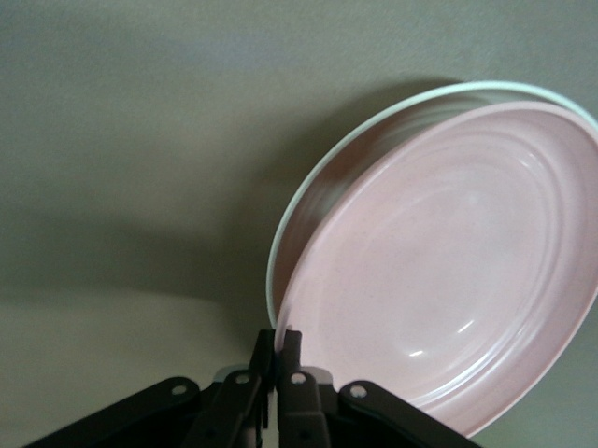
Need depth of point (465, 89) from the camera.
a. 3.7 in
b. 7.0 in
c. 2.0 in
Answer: b
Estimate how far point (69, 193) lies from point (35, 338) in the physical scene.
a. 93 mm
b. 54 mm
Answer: a
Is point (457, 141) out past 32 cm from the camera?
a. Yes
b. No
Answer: b
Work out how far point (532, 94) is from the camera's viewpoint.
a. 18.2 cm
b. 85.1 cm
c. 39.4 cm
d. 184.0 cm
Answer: a
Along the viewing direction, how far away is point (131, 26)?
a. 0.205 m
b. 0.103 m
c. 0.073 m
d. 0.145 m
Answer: d
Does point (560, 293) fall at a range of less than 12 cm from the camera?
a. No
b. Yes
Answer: a
